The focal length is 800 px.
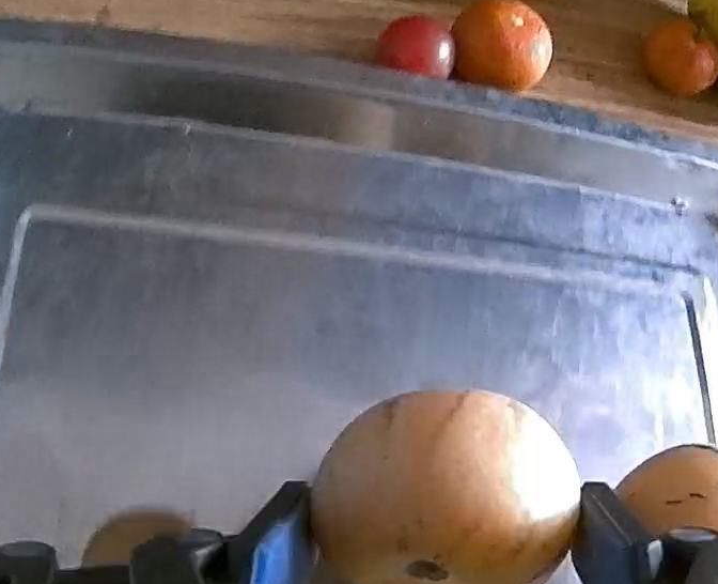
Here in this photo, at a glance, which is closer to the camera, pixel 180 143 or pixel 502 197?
pixel 180 143

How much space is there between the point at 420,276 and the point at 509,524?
0.104 metres

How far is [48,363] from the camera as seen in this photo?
0.592 ft

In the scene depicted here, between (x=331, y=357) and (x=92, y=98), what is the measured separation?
98 millimetres

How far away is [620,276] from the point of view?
0.765 ft

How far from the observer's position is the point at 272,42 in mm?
239

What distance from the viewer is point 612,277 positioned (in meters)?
0.233

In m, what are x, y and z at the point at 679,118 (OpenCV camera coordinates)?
(0.118, -0.066, 0.273)

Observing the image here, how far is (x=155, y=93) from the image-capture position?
0.688ft

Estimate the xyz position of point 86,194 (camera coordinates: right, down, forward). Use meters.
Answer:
(-0.072, -0.026, 0.200)

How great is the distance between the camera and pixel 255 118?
0.715ft

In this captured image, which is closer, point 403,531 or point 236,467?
point 403,531

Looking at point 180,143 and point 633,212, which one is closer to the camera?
point 180,143

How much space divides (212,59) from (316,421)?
0.102 metres

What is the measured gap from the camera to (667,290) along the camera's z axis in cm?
23.6

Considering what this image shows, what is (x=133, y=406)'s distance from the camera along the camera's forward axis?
182mm

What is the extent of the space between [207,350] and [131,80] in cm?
7.8
